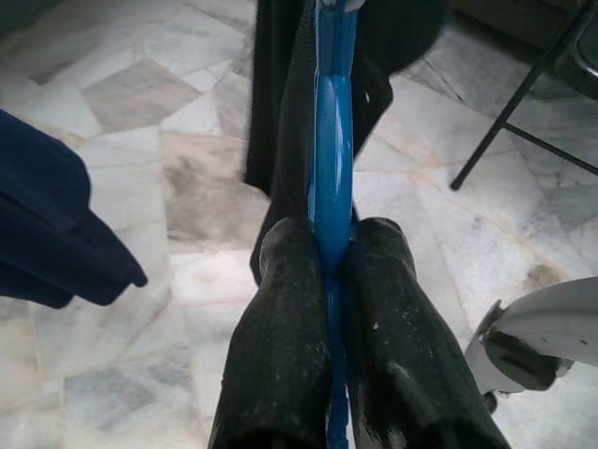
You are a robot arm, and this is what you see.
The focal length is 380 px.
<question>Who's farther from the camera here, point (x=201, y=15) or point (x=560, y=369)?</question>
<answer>point (x=201, y=15)</answer>
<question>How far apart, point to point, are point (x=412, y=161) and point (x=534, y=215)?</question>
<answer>32.0 cm</answer>
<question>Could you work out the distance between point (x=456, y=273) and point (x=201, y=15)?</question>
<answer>109.4 cm</answer>
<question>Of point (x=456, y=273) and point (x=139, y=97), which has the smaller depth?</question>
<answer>point (x=456, y=273)</answer>
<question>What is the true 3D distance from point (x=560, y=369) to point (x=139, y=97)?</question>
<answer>112.4 cm</answer>
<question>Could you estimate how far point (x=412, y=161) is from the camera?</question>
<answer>96.5 cm</answer>
